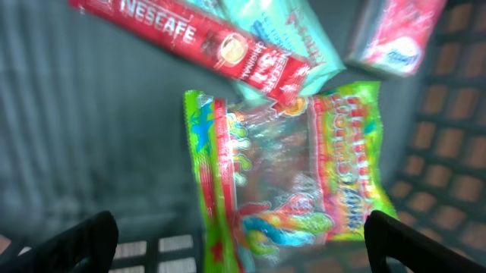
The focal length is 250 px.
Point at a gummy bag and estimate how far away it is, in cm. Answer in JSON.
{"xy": [299, 193], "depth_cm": 18.2}
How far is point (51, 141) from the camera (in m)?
0.172
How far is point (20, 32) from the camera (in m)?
0.149
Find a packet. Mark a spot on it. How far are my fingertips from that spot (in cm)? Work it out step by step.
Where the fingertips would meet: pixel (241, 223), depth: about 9.5 cm
Packet: pixel (397, 21), depth: about 18.5 cm
Forward = object depth - fingertip depth = 18.5 - 9.5 = 9.0 cm
Right of the fingertips: about 11.8 cm
Down from the fingertips: about -12.1 cm
Total distance = sqrt(forward^2 + right^2 + down^2) = sqrt(9.0^2 + 11.8^2 + (-12.1)^2) = 19.1 cm
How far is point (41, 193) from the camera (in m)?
0.180
